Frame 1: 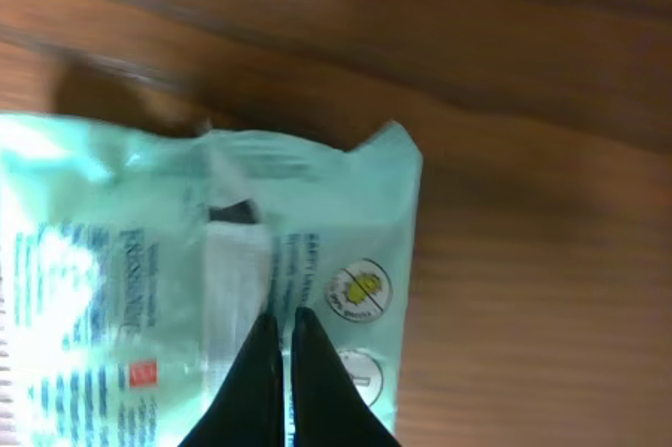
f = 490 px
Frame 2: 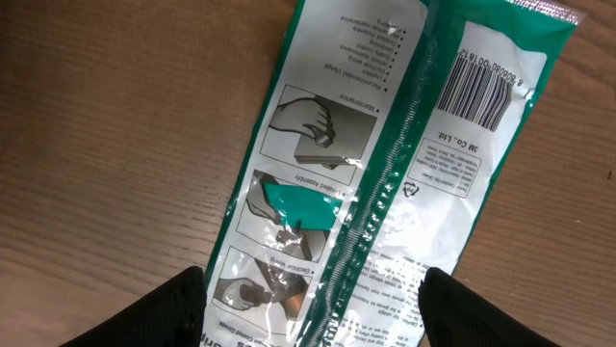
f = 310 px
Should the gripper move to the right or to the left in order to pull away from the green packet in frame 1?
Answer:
Right.
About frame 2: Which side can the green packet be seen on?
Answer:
Right.
